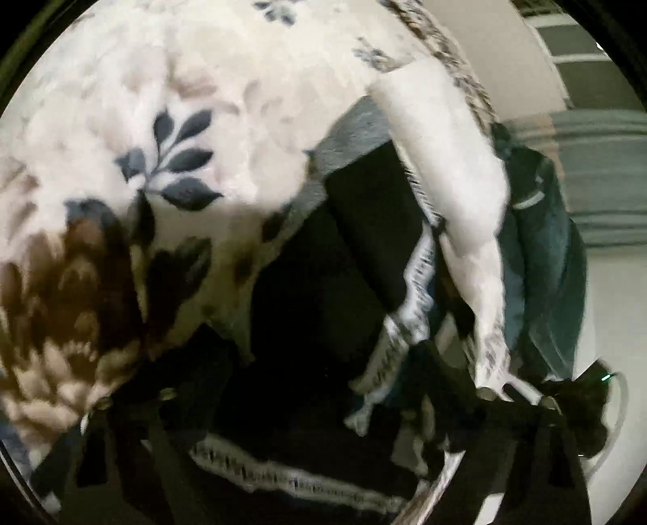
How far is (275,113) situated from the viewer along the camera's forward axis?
0.458ft

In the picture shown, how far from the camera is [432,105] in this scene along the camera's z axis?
0.23 meters

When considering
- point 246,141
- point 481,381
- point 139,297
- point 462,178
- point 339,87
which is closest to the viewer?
point 139,297

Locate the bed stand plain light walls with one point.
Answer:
[477, 48]

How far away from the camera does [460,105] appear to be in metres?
0.26

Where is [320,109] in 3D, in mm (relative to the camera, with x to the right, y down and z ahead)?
(-8, -132, 167)

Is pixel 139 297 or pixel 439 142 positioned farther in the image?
pixel 439 142

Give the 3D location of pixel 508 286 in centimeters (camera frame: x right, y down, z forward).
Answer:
(48.0, 3.4, 54.4)

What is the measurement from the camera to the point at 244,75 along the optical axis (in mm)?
120

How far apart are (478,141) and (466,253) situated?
0.17 m

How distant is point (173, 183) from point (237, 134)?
4.9 centimetres

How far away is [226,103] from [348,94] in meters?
0.13

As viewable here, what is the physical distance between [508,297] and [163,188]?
74.3 centimetres

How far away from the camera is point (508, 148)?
54.3cm

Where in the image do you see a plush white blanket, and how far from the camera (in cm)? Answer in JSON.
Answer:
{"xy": [194, 120], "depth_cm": 10.2}

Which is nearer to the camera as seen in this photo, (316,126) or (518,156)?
(316,126)

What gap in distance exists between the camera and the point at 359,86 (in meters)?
0.20

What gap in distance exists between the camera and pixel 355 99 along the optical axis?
0.20 meters

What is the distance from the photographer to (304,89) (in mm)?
156
